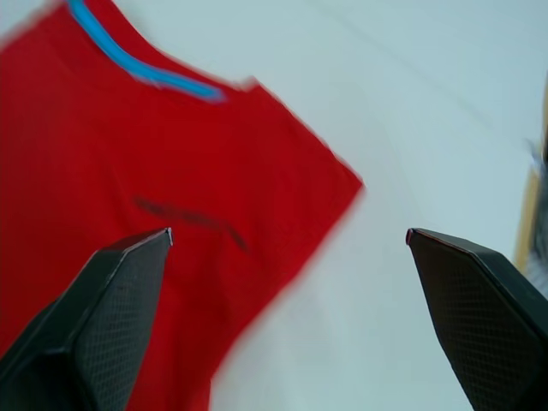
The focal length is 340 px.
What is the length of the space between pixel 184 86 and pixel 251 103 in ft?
0.147

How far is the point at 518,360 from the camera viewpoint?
58 millimetres

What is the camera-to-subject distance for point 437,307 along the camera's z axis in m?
0.085

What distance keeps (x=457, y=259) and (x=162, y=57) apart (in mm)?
215

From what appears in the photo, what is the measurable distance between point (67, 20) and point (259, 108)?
128 mm

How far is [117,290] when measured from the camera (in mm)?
65

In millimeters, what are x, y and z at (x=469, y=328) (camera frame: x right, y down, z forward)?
(41, 27, 70)

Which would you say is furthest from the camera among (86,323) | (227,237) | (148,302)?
(227,237)

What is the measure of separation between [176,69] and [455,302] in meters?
0.210

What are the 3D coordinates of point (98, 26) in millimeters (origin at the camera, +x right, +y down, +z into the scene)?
(-111, -111, 209)

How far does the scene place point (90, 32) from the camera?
8.12 inches

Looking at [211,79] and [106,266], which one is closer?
[106,266]

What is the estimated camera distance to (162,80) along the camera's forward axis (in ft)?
0.703

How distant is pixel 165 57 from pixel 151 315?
18.7 centimetres

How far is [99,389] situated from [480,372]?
0.074 meters

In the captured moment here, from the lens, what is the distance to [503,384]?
62 millimetres

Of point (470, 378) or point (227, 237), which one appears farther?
point (227, 237)

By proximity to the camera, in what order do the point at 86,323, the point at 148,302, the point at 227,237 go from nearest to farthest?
1. the point at 86,323
2. the point at 148,302
3. the point at 227,237

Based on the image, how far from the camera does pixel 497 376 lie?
63 millimetres

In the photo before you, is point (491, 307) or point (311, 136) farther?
point (311, 136)

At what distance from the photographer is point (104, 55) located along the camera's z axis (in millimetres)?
207

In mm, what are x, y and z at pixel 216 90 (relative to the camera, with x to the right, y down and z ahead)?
(-39, -75, 224)

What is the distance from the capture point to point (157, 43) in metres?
0.222
